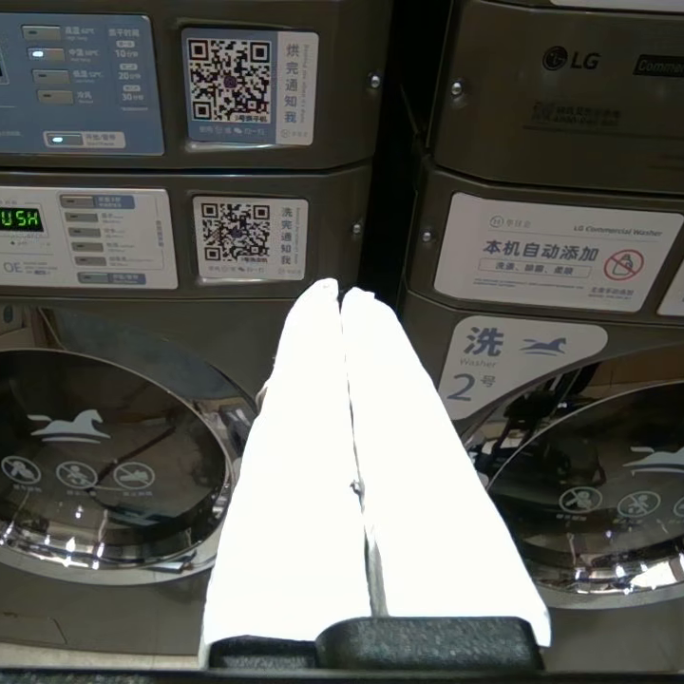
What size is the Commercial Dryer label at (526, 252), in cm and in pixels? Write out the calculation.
True span ≈ 19.4 cm
Edge pixels: (443, 244), (660, 265)
Span in the image = √((660 − 443)² + (265 − 244)²) = 218 px
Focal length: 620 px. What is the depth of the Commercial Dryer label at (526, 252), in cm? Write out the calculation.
Distance = focal length × true span / span in the image = 620 × 19.4 / 218 = 55.2 cm
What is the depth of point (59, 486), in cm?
84.9
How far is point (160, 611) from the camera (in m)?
1.019
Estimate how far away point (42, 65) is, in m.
0.462
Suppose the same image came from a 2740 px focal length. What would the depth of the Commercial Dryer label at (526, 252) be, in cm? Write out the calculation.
Distance = focal length × true span / span in the image = 2740 × 19.4 / 218 = 243.8 cm
